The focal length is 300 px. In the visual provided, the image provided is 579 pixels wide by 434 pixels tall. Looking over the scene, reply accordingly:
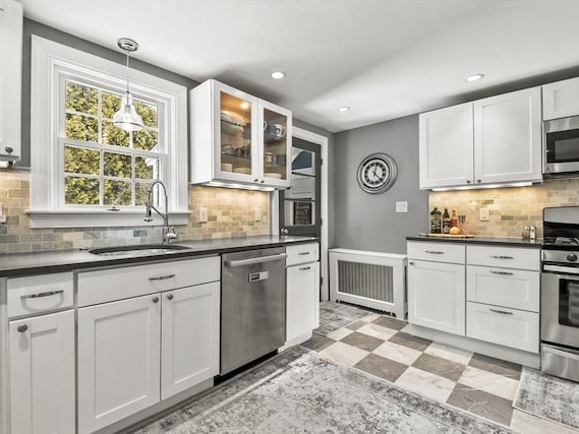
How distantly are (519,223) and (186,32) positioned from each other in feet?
10.8

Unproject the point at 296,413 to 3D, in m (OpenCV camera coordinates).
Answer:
(0.04, 1.19, 1.81)

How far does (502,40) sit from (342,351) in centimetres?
265

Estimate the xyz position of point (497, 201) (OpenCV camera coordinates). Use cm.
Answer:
(207, -15, 307)

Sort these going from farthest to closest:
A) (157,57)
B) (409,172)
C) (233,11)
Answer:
1. (409,172)
2. (157,57)
3. (233,11)

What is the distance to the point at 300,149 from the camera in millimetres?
3868

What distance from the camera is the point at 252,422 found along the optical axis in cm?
172

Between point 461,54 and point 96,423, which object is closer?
point 96,423

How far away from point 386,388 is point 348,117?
9.60 ft

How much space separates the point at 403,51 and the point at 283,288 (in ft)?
6.67

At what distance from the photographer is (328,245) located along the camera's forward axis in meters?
4.24

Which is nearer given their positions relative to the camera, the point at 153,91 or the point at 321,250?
the point at 153,91

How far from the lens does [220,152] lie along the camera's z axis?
2.43 m

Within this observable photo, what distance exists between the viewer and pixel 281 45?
6.99 ft

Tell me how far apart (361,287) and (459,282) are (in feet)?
4.38

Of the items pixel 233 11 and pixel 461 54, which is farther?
pixel 461 54

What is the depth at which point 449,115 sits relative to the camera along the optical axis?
3044 millimetres

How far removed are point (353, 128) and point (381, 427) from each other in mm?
3492

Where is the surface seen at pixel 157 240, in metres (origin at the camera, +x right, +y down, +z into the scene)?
(-1.04, 0.18, 2.30)

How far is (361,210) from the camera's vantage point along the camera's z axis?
13.6 ft

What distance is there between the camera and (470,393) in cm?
204

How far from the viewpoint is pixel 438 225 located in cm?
331

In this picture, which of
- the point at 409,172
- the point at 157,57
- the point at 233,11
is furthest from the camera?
the point at 409,172
